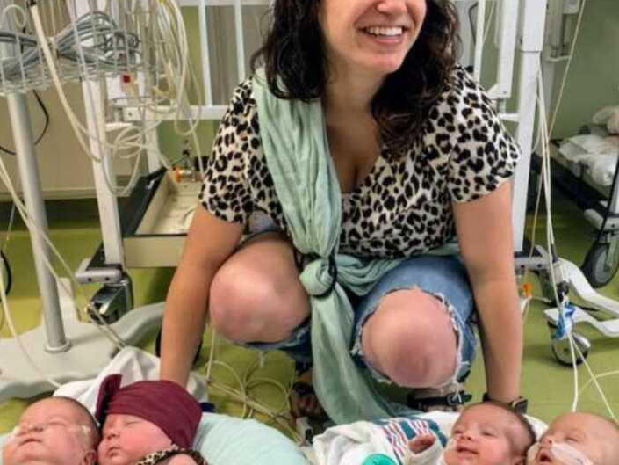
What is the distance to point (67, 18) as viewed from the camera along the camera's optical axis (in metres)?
1.55

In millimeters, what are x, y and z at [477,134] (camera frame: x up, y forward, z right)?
(151, 1134, 260)

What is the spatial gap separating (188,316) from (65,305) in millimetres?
529

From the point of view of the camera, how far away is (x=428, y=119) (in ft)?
3.76

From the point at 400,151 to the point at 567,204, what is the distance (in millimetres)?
1400

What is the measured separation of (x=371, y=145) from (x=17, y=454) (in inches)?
27.6

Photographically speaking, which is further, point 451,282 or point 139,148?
point 139,148

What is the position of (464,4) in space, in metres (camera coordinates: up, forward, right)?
(0.56, 1.80, 0.38)

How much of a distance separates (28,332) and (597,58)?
186 cm

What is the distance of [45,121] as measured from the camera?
7.22ft

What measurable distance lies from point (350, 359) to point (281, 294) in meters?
0.16

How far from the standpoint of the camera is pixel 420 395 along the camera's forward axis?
51.0 inches

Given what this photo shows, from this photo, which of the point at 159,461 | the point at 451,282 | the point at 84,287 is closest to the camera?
the point at 159,461

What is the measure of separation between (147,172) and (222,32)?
0.45 metres

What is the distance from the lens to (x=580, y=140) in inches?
81.6

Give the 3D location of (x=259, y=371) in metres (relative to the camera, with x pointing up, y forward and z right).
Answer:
(-0.30, 1.60, -0.11)

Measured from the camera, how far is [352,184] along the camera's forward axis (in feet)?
4.09

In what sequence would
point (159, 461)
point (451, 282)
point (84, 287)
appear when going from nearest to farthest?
point (159, 461)
point (451, 282)
point (84, 287)

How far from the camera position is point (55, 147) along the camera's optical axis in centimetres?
224

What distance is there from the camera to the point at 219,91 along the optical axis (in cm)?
206

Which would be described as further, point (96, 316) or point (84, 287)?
point (84, 287)

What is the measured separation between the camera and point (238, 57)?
1.47m

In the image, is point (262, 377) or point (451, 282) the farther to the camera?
point (262, 377)
